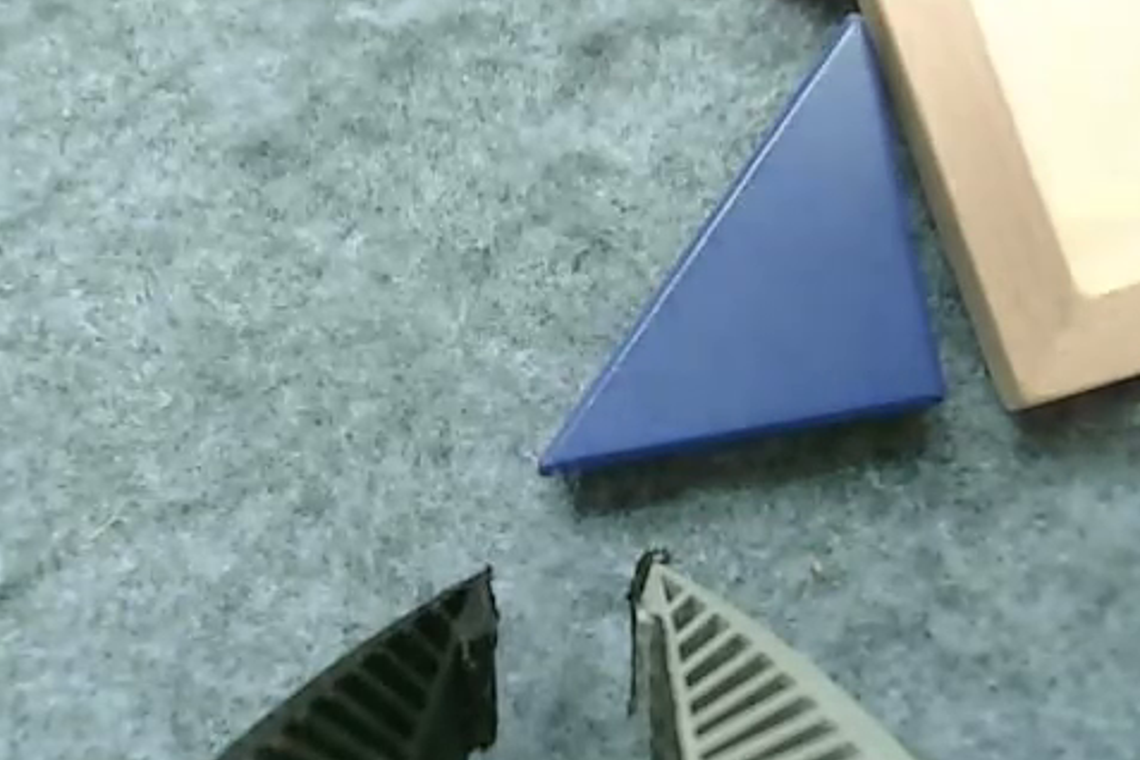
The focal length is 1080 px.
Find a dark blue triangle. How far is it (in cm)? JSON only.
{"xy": [782, 304], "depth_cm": 12.6}
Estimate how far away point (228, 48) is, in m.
0.148
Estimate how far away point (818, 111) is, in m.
0.127
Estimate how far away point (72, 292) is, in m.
0.149
